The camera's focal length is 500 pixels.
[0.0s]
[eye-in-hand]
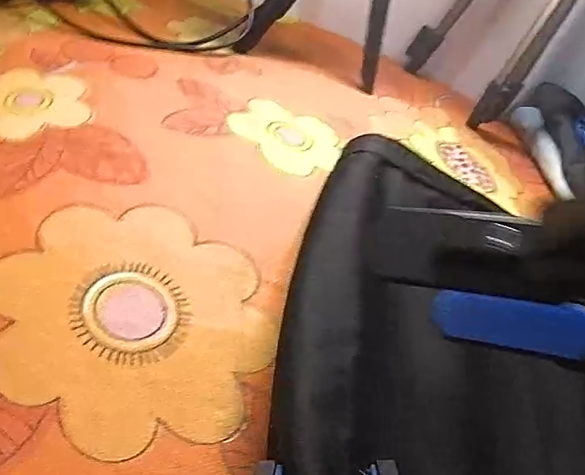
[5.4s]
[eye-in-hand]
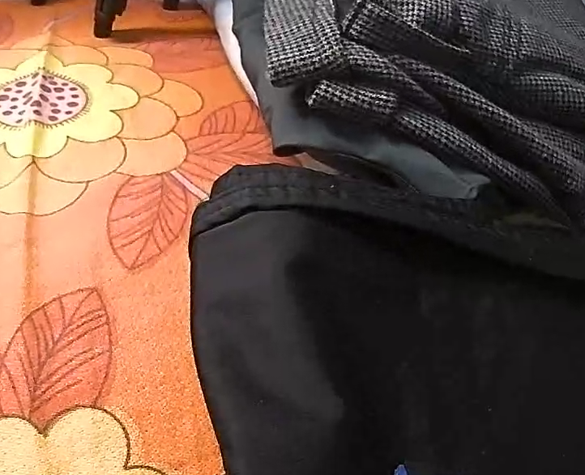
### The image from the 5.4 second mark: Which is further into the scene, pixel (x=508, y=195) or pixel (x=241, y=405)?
pixel (x=508, y=195)

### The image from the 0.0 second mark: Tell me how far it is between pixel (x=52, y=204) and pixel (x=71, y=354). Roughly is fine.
70 millimeters

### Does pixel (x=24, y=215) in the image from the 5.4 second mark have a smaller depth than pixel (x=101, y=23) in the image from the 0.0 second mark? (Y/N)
Y

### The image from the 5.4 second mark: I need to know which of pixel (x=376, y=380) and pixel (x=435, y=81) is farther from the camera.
pixel (x=435, y=81)

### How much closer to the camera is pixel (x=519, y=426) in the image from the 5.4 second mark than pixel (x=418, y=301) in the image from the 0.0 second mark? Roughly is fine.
61 millimeters

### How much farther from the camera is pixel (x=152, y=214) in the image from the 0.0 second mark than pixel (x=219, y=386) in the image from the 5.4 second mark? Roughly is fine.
89 millimeters

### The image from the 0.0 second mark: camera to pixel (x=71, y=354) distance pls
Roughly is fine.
143 millimeters

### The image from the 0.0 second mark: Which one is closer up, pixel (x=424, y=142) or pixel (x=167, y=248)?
pixel (x=167, y=248)

